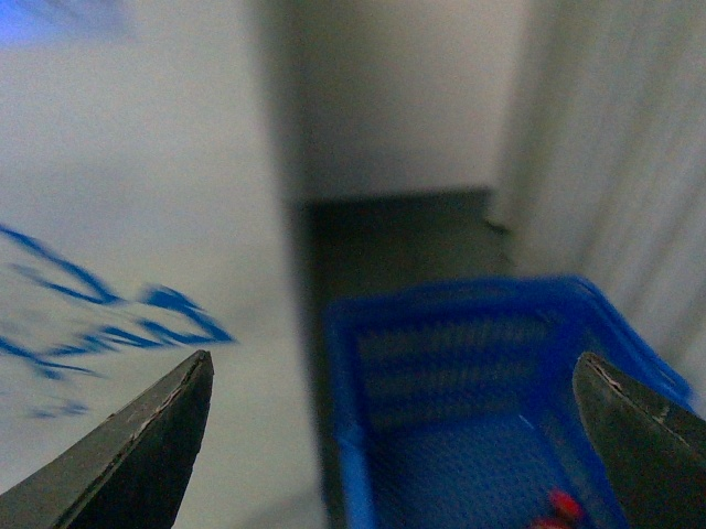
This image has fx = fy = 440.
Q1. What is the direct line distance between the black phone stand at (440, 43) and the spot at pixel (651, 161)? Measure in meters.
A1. Black phone stand not found

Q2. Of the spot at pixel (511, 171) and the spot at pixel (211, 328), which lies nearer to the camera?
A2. spot at pixel (211, 328)

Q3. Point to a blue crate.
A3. (441, 452)

